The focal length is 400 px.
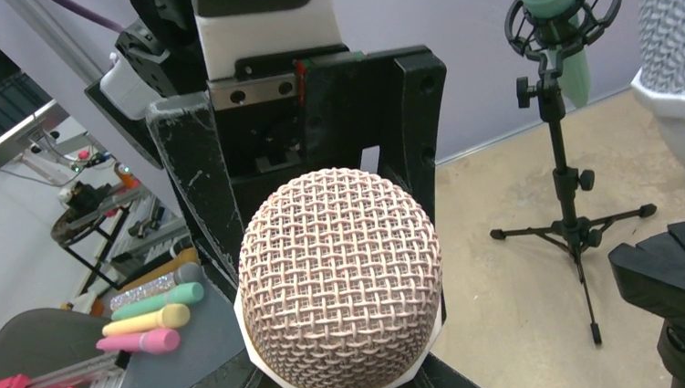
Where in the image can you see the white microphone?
[682, 48]

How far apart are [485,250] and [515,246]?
0.122ft

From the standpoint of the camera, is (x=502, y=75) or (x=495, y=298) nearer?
(x=495, y=298)

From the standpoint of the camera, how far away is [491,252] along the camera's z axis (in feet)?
1.677

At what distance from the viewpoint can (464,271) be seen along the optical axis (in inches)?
20.20

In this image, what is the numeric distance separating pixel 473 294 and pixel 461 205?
0.137 metres

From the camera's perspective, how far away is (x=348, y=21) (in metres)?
0.676

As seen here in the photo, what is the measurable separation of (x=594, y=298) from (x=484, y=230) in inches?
5.93

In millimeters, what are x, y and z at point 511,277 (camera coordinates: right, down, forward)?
(206, 102, 481)

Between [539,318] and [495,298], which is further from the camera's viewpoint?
[495,298]

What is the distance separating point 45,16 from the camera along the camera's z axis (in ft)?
1.897

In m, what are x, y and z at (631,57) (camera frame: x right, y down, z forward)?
(0.435, -0.206, 0.592)

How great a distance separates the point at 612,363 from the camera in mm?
385

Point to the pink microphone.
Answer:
[340,282]

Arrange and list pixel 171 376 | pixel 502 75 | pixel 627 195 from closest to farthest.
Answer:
pixel 627 195
pixel 171 376
pixel 502 75

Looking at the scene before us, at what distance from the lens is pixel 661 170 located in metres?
0.473

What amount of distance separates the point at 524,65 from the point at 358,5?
0.995 feet

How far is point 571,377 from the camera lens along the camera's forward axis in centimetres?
39.4

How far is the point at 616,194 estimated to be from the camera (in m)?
0.481
